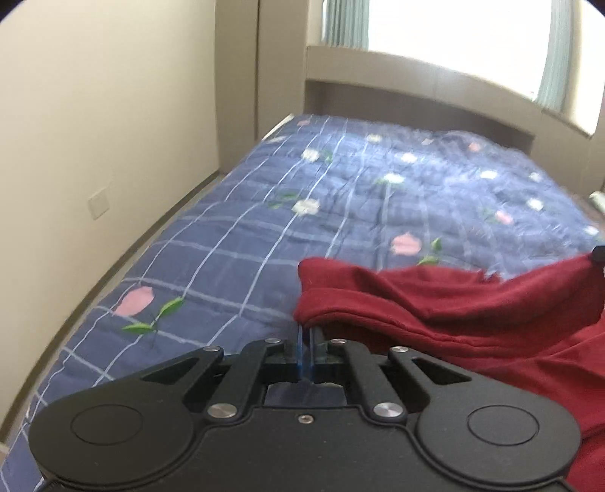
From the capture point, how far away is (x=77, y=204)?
748 millimetres

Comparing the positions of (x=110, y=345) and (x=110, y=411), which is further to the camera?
(x=110, y=345)

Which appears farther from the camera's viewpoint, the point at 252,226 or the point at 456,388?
the point at 252,226

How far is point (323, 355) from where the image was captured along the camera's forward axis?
0.108 metres

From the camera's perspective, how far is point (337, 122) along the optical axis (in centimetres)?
87.0

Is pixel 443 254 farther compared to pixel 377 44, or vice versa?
pixel 377 44

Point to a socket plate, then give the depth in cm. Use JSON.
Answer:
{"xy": [99, 204], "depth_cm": 86.1}

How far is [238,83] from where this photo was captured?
1347 millimetres

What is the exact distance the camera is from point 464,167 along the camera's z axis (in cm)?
67.4

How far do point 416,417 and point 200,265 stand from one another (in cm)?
29.5

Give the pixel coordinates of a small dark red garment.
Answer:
(454, 303)

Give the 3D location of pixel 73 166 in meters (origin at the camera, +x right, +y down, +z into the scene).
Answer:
(-0.803, -0.326, 0.686)

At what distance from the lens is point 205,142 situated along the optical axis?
58.38 inches

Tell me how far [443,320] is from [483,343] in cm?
4.2

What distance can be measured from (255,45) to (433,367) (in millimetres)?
1659

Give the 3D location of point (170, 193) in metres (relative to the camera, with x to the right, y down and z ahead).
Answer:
(-0.702, -0.344, 1.309)

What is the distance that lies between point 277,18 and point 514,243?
149.2 cm

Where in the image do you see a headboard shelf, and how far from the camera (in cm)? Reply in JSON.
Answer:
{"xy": [416, 75], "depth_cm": 112.8}

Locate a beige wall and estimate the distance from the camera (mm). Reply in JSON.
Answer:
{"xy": [95, 132], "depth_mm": 733}

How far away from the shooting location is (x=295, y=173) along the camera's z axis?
1.712 ft

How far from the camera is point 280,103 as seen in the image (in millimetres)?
1382
